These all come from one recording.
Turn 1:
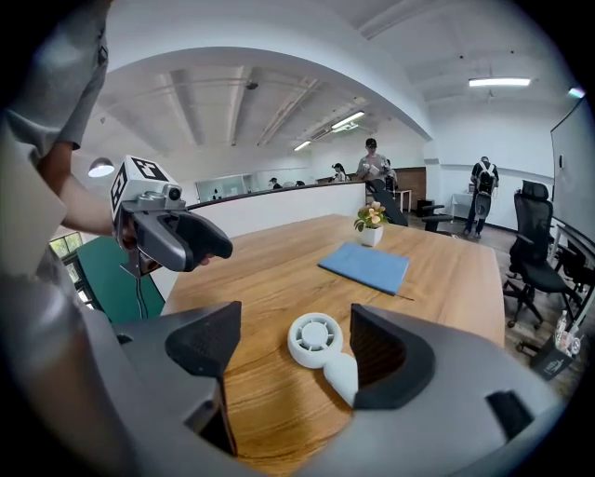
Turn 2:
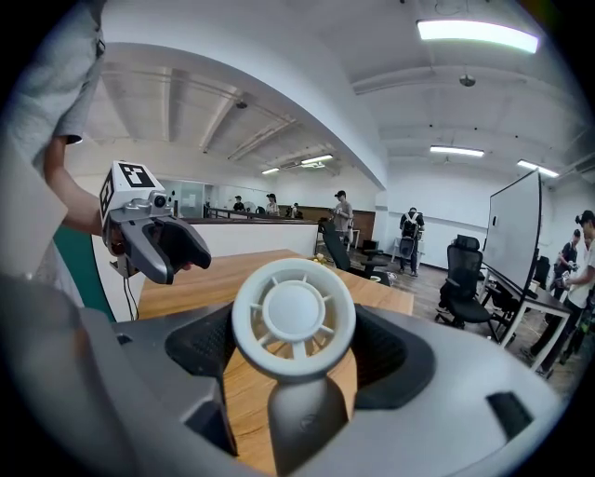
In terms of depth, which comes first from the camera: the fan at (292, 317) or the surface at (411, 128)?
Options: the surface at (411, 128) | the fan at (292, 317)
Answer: the fan at (292, 317)
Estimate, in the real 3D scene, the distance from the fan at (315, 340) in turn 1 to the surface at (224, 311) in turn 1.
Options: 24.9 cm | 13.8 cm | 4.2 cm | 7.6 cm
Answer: 13.8 cm
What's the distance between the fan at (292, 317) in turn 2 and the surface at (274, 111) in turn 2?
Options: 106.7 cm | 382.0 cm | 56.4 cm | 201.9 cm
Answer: 382.0 cm
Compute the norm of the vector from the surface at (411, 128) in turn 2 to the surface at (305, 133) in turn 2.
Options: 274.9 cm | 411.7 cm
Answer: 274.9 cm
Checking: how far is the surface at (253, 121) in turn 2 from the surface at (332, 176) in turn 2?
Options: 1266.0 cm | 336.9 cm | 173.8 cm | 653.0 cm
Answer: 336.9 cm
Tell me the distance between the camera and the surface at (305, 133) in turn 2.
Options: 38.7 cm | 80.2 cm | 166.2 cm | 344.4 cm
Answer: 344.4 cm
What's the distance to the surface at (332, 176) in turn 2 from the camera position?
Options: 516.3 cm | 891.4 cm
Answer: 516.3 cm
